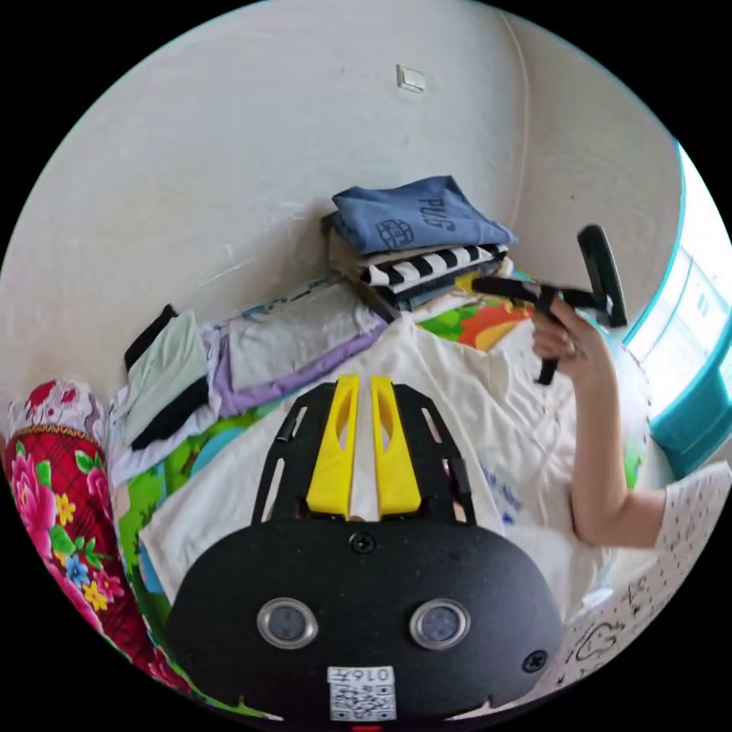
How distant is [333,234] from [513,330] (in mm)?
526

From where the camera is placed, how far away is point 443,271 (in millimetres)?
429

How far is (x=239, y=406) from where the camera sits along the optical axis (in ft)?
1.212

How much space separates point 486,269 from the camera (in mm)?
487

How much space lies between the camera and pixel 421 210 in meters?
0.428

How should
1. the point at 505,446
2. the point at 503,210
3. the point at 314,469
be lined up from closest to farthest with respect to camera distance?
the point at 314,469, the point at 505,446, the point at 503,210

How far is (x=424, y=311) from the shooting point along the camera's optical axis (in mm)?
511

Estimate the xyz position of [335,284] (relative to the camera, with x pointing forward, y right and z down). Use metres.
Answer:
(0.523, -0.087, -0.229)

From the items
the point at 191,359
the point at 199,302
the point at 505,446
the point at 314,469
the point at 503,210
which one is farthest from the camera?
the point at 503,210

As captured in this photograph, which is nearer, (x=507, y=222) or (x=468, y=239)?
(x=468, y=239)

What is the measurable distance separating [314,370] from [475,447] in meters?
0.319

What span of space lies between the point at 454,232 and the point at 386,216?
0.477 feet

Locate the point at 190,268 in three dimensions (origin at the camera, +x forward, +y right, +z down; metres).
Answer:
(0.415, -0.481, -0.281)

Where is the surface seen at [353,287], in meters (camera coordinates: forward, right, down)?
(0.522, -0.041, -0.219)

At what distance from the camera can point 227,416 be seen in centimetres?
36.6

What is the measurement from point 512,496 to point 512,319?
451mm

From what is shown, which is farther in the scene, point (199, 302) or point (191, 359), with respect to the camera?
point (199, 302)

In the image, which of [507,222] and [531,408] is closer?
[531,408]

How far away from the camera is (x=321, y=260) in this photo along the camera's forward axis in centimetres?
64.1

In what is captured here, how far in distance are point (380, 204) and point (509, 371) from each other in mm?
467

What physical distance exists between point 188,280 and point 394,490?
68.8cm

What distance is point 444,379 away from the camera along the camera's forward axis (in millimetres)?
386

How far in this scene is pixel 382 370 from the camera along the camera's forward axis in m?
0.402
